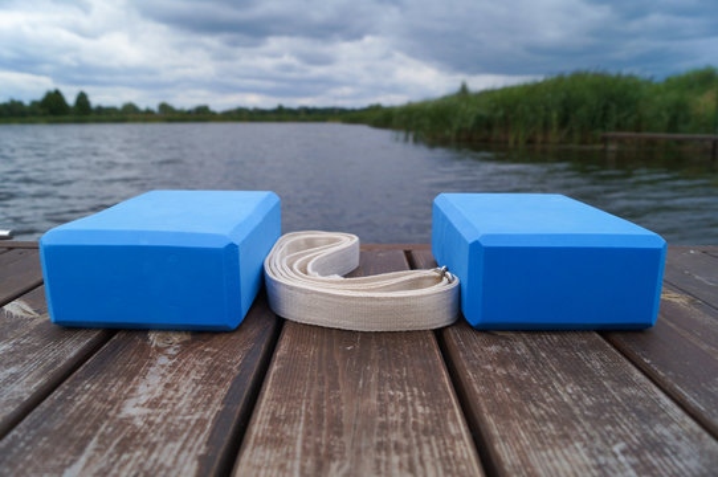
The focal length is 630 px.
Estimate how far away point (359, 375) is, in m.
0.459
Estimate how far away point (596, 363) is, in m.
0.480
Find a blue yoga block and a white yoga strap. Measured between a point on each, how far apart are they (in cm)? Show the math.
Blue yoga block: at (162, 260), depth: about 50.8 cm
White yoga strap: at (353, 297), depth: about 52.5 cm
Gap across the image: about 15.7 cm
Depth gap = 52.5 - 50.8 = 1.7 cm
Distance = sqrt(gap across the image^2 + depth gap^2) = sqrt(15.7^2 + 1.7^2) = 15.8 cm
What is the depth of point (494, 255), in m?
0.510
